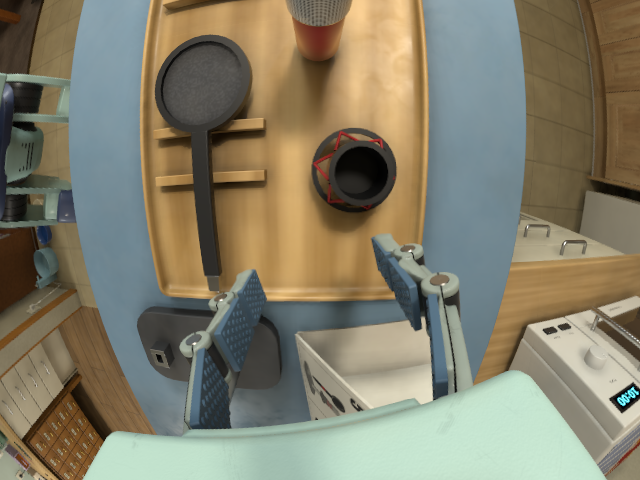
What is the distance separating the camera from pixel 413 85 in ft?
0.813

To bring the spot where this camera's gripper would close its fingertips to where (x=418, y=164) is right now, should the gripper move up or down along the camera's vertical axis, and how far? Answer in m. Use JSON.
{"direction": "up", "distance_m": 0.102}

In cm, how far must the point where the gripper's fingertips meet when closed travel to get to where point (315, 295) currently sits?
13.9

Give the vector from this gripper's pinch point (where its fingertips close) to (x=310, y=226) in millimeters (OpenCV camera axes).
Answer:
(-8, -39, 122)

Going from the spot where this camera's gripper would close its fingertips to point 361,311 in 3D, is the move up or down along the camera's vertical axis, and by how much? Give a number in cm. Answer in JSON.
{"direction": "down", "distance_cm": 6.0}

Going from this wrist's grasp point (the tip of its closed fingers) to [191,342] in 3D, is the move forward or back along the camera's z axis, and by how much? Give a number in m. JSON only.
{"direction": "back", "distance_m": 0.059}

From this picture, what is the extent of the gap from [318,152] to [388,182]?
0.236 feet

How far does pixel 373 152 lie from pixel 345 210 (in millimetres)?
62

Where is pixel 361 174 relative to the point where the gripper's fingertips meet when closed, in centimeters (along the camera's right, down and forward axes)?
(4.0, -8.5, 8.5)

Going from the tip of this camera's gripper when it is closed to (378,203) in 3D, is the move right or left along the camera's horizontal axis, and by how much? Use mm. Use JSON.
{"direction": "right", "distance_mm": 57}

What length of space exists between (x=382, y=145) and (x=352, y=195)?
54 millimetres

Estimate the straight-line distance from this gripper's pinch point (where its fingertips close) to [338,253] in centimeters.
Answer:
13.3

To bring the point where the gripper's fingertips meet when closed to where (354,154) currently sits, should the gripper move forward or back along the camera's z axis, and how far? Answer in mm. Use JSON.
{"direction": "forward", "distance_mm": 80}

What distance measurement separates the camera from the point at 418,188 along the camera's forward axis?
27.5cm

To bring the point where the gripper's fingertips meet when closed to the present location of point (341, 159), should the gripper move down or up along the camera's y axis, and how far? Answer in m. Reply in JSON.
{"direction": "up", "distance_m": 0.098}

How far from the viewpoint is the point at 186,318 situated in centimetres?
30.9

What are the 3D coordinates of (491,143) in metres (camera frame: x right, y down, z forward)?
(0.197, -0.111, 0.270)

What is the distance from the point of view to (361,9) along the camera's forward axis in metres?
0.222

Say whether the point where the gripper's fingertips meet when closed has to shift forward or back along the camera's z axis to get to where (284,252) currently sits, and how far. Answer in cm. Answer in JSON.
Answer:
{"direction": "forward", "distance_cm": 13.0}

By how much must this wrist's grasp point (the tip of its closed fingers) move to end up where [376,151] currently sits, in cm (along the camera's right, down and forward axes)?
(4.6, -9.5, 4.4)
